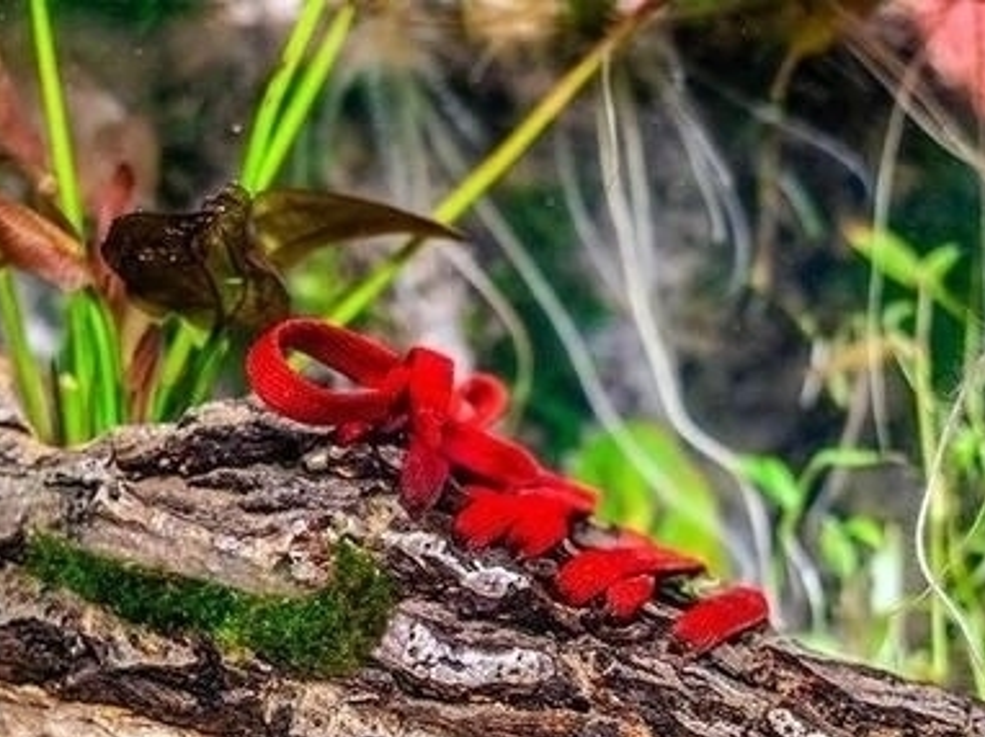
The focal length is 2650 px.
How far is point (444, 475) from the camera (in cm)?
50.6
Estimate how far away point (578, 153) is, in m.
0.697
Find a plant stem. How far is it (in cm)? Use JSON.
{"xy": [21, 354], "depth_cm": 57.3}
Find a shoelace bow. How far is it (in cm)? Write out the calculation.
Position in the image: (483, 472)
Edge pixels: (266, 333), (741, 632)
Size in the image = sqrt((741 - 266)**2 + (632 - 333)**2) = 561 px
Real size ~ 10.8 cm
Depth = focal length * real size / size in the image = 2650 * 10.8 / 561 = 51.0 cm
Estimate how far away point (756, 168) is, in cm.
69.0
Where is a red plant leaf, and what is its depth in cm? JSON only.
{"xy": [32, 240], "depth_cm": 54.6}
